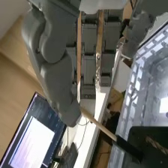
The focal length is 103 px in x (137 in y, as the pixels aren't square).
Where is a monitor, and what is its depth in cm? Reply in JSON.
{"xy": [34, 131], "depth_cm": 77.3}
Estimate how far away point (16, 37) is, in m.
2.34
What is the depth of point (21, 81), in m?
2.34
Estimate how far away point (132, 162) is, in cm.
15.6
